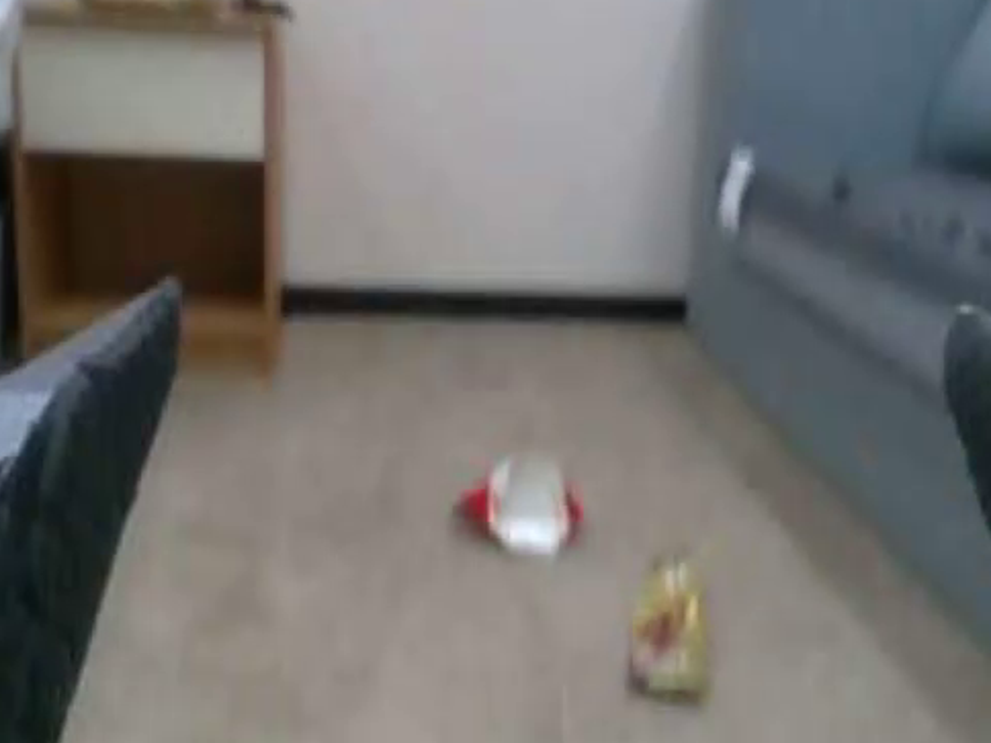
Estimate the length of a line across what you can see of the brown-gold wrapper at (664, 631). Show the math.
Real size ≈ 7.8 cm
Edge pixels: (631, 631), (707, 631)
Size in pixels = 707 - 631 = 76 px
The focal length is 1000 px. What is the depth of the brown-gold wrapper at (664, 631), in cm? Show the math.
Depth = focal length × real size / size in pixels = 1000 × 7.8 / 76 = 102.6 cm
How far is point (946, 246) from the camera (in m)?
1.134
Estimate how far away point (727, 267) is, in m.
1.786
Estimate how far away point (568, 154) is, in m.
1.989
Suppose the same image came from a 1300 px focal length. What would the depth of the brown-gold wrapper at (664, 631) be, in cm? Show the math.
Depth = focal length × real size / size in pixels = 1300 × 7.8 / 76 = 133.4 cm
